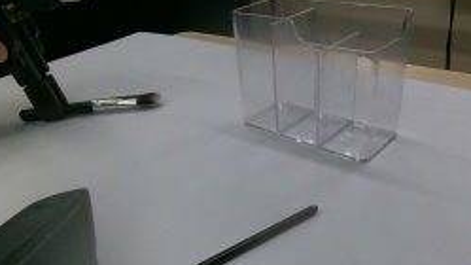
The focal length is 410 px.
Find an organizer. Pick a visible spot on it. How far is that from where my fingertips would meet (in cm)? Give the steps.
Where the fingertips would meet: pixel (289, 199), depth ≈ 11.2 cm
Organizer: pixel (322, 48), depth ≈ 28.5 cm
Ahead = object depth − fingertip depth = 28.5 − 11.2 = 17.3 cm
Right of the fingertips ≈ 3.7 cm
Down from the fingertips ≈ -9.5 cm
Total distance = √(ahead² + right² + down²) = √(17.3² + 3.7² + (-9.5)²) = 20.1 cm
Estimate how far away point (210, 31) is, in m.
1.314
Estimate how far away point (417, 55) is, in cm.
148.6
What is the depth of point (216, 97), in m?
0.439
